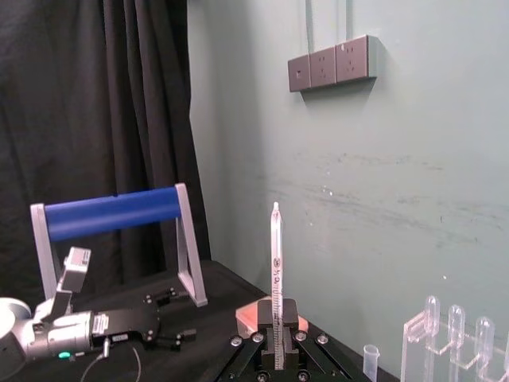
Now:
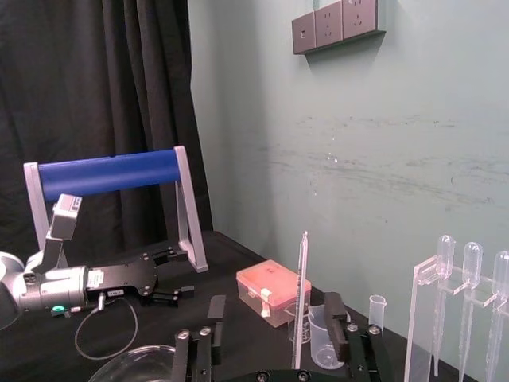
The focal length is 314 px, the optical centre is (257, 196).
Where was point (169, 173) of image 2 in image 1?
[170, 210]
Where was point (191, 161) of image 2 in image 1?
[190, 192]
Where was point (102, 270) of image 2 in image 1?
[107, 315]
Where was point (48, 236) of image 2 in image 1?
[59, 289]
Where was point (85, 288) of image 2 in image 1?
[91, 334]
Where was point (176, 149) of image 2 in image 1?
[177, 186]
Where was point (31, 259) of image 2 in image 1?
[39, 308]
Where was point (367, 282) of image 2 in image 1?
[363, 312]
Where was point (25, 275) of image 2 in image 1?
[33, 325]
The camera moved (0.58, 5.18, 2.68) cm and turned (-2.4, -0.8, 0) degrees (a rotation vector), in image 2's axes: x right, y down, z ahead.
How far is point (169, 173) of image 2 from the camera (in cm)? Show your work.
Match in image 1: (170, 210)
Lens distortion: small
Corrected for the turn = (170, 210) rotated by (2.4, 0.8, 0) degrees = (175, 197)
Disparity in y = 197 − 173 = 24 px
Pixels from centre = 197 − 196 = 1 px
Depth = (focal length × move down − pixels from centre × move ahead) ÷ disparity = (314 × 5.18 − 1 × 2.68) ÷ 24 = (1626.52 − 2.68) ÷ 24 = 1623.84 ÷ 24 = 67.7 cm
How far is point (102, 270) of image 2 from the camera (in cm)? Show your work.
Match in image 1: (107, 315)
Lens distortion: small
Corrected for the turn = (107, 315) rotated by (2.4, 0.8, 0) degrees = (115, 299)
Disparity in y = 299 − 270 = 29 px
Pixels from centre = 299 − 196 = 103 px
Depth = (focal length × move down − pixels from centre × move ahead) ÷ disparity = (314 × 5.18 − 103 × 2.68) ÷ 29 = (1626.52 − 276.04) ÷ 29 = 1350.48 ÷ 29 = 46.6 cm
